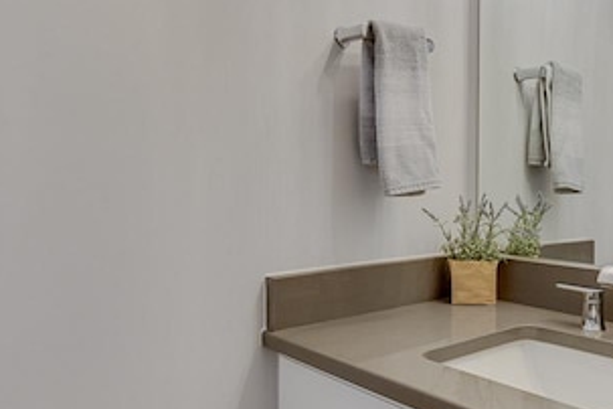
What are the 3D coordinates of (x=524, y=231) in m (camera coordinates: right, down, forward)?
(0.52, 0.06, 1.42)

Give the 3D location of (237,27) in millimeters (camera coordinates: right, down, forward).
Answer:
(-115, -319, 1179)

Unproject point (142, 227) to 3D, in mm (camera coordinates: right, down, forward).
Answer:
(-260, 39, 1097)

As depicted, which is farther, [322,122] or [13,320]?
[322,122]

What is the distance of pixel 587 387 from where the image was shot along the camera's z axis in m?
1.05

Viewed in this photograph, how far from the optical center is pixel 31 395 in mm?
1022

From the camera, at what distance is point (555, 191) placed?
4.58 ft

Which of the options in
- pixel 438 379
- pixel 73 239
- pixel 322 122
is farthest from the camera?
pixel 322 122

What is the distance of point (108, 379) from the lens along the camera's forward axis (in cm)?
108

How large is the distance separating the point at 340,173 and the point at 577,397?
63 centimetres

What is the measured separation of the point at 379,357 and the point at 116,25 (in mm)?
680

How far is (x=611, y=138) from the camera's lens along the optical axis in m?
1.27

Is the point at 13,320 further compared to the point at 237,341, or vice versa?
the point at 237,341

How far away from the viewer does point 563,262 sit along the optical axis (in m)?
1.32

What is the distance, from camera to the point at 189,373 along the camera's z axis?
1.14 metres

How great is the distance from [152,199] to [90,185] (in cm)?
10

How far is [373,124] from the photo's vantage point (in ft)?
4.16

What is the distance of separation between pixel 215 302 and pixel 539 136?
0.83 meters

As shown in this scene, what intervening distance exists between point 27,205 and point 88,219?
0.28 ft

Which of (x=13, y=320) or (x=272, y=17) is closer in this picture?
(x=13, y=320)

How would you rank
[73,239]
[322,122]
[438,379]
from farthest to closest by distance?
[322,122], [73,239], [438,379]

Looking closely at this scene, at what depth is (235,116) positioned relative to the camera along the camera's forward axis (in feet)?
3.87

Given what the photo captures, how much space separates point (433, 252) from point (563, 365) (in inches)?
17.2
